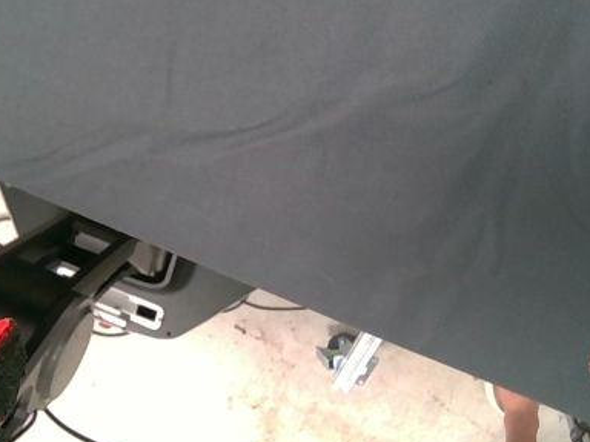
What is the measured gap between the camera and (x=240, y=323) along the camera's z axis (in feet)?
5.378

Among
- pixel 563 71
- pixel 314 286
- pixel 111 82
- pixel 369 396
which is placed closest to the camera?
pixel 563 71

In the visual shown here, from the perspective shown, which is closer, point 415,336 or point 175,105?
point 175,105

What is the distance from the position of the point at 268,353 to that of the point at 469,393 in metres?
0.552

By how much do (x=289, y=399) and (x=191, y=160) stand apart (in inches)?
60.74

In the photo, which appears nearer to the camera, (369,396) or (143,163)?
(143,163)

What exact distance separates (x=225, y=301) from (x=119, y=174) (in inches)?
33.14

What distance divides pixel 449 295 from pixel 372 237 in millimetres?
51

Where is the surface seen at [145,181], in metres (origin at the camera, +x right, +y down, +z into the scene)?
(-0.078, -0.020, 0.302)

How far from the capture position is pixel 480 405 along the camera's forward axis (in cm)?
165.3

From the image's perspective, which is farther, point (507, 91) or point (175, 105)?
point (175, 105)

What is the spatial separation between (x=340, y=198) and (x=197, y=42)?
0.332ft

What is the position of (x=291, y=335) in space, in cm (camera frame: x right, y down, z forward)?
(-1.2, 31.0, 163.3)

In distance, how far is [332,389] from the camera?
169.4 cm

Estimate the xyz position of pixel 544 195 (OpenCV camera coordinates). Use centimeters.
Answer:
(11.5, -1.2, 27.7)

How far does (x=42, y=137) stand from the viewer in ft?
0.973

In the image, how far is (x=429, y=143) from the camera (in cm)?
27.3

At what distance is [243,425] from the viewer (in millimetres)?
1807

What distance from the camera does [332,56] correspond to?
0.259 m

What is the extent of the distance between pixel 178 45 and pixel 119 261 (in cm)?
61.3

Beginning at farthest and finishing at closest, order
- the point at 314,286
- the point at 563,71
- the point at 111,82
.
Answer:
1. the point at 314,286
2. the point at 111,82
3. the point at 563,71

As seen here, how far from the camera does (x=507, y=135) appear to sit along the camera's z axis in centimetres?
26.6

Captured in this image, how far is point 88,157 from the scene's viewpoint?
0.299m
